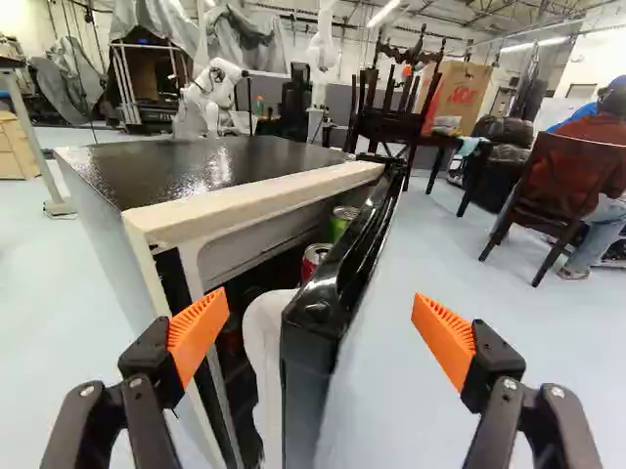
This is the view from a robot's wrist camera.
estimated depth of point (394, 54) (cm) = 174
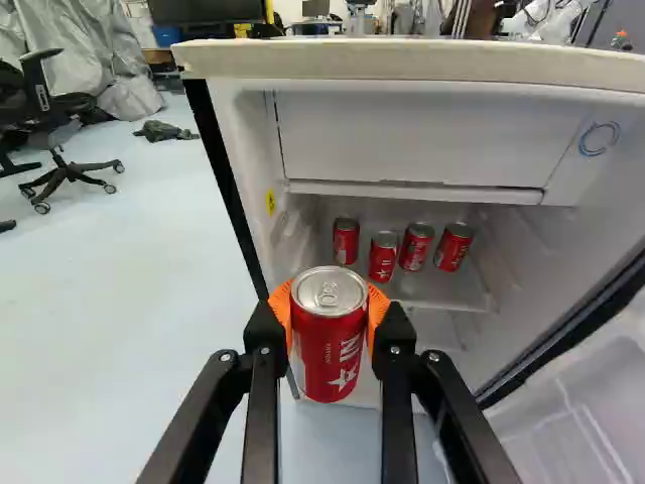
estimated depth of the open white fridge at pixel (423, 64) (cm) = 16
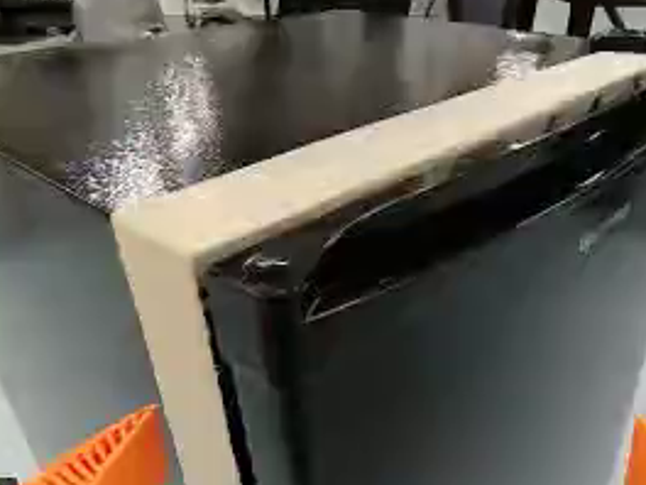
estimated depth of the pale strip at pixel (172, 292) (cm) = 20
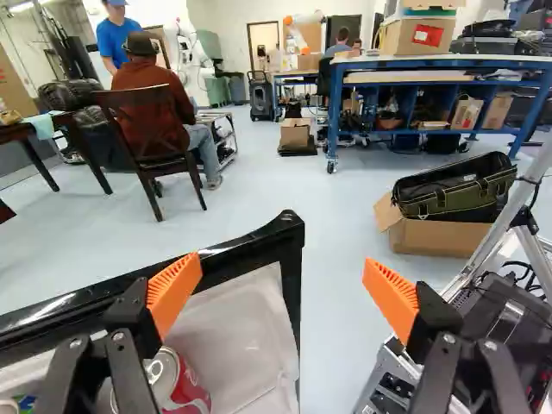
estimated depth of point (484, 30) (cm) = 159
